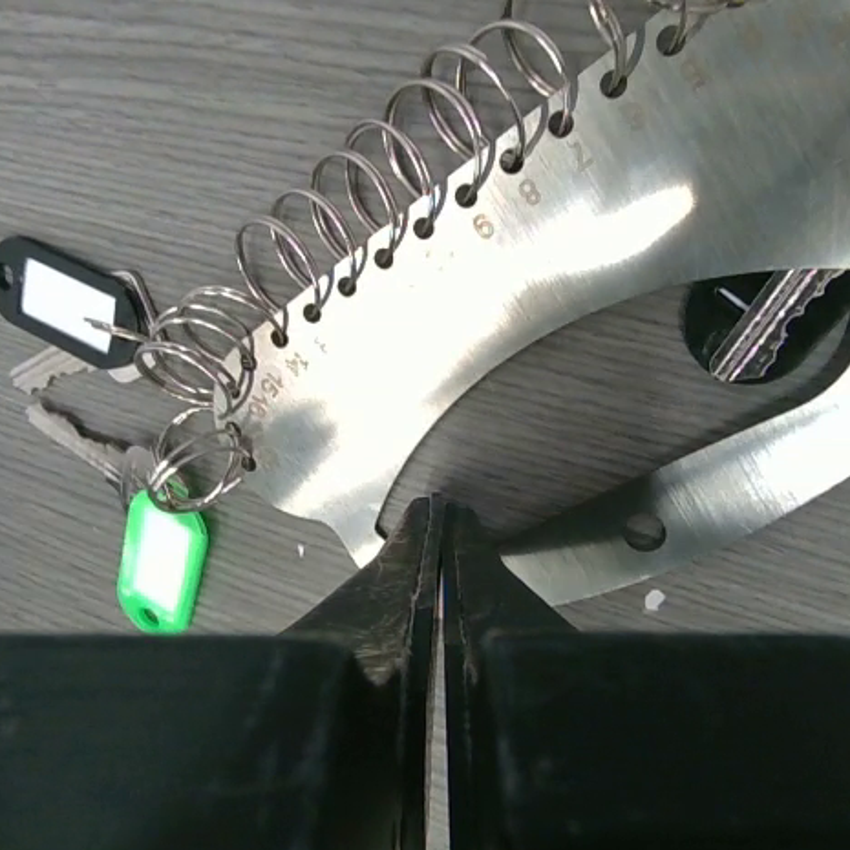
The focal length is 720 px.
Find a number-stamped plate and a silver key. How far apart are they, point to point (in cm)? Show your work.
Number-stamped plate: pixel (770, 147), depth ~ 11.0 cm
Silver key: pixel (750, 348), depth ~ 12.1 cm
Gap across the image ~ 3.0 cm
Depth gap = 12.1 - 11.0 = 1.1 cm
Total distance = sqrt(gap across the image**2 + depth gap**2) = sqrt(3.0**2 + 1.1**2) = 3.2 cm
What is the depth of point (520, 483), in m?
0.144
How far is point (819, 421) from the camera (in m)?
0.121
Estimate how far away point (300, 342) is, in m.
0.149
